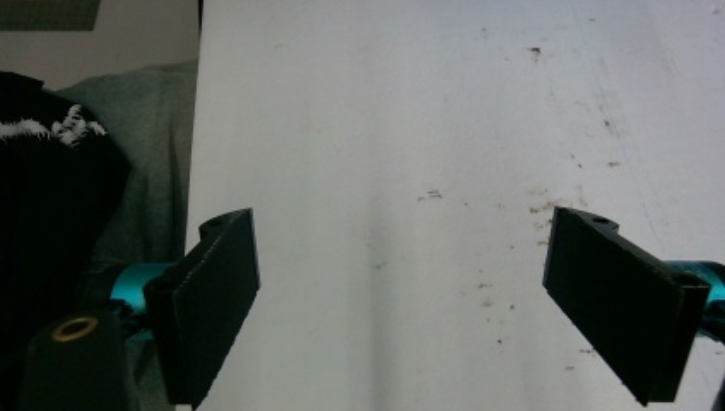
1. Based on this photo, what's the distance between point <262, 375> and point <346, 370>? [millimeters] Roughly is fine. Just the number.
49
2. How much is the distance from point <517, 170> to point <106, 218>? [millimeters] Roughly is fine. Just the number.
365
3. What's the camera's distance to point <106, 218>? [millimeters] Roughly is fine. Just the number.
352
4. Guess how far point <346, 370> is from the lens. [millimeters] Roughly is fine. Just the number.
214
5. Judging from the image, how far is point <41, 125> from point <636, 24>? [millimeters] Roughly is fine. Just the number.
515
6. What depth does the camera see point <636, 24> at? [millimeters] Roughly is fine. Just the number.
293
